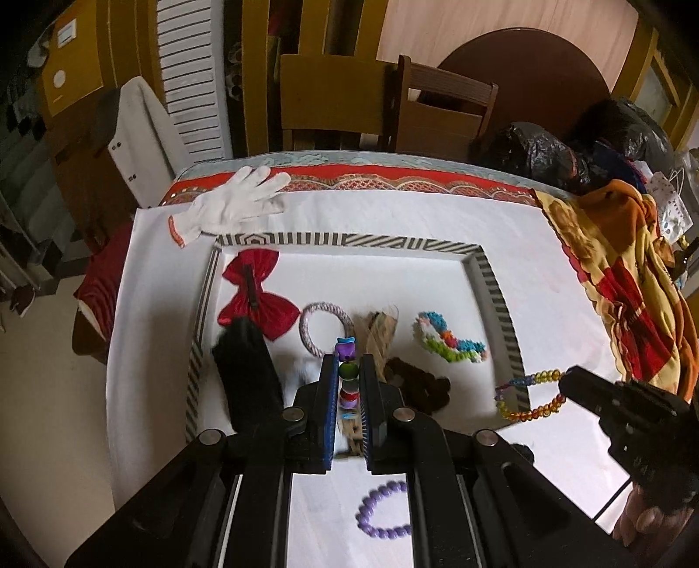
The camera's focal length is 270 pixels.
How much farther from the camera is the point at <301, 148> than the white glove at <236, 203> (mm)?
Around 498 mm
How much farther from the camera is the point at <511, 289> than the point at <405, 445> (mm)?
Around 274 mm
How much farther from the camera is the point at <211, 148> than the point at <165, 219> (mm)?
Around 463 mm
